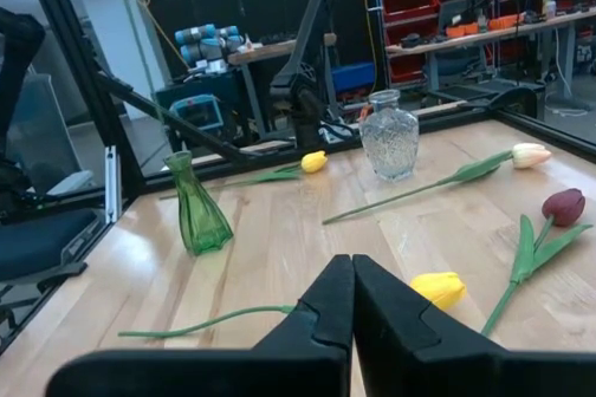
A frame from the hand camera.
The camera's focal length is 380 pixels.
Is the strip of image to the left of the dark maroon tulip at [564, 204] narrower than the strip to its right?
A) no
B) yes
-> A
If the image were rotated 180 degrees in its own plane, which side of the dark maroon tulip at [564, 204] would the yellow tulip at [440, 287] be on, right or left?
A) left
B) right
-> B
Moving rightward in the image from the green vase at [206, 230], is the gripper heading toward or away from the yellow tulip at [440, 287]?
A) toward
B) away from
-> A
